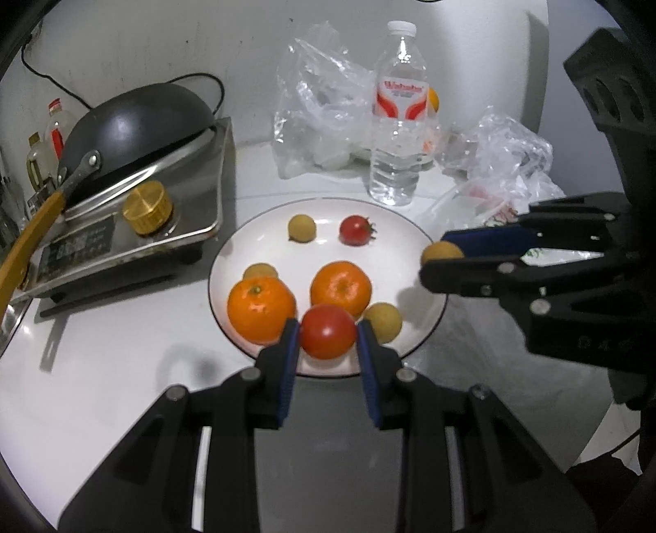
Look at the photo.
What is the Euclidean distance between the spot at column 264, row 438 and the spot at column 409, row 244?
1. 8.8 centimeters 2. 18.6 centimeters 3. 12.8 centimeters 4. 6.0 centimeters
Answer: 2
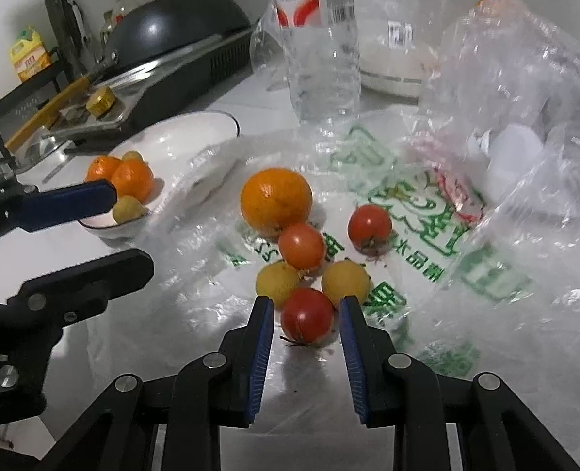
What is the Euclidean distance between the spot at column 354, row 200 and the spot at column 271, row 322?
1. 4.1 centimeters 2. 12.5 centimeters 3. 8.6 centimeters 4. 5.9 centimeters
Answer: 2
